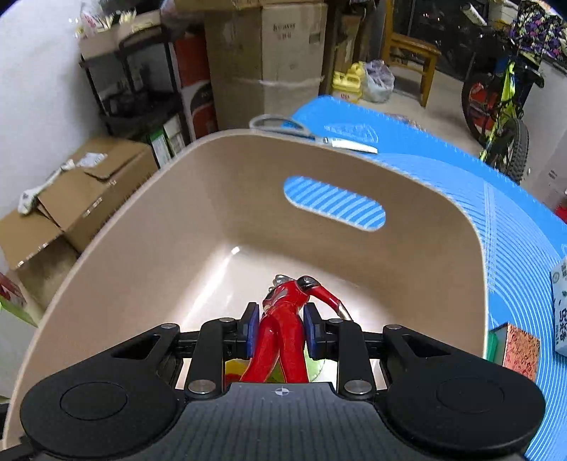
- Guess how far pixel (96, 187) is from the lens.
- 62 centimetres
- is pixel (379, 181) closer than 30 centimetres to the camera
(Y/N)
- Y
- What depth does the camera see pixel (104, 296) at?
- 13 centimetres
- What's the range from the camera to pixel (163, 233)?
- 17 centimetres
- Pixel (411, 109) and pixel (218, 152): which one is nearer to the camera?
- pixel (218, 152)
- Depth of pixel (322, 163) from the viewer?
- 17 centimetres
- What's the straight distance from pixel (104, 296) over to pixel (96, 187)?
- 69 centimetres
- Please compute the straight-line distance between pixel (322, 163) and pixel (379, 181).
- 4 centimetres
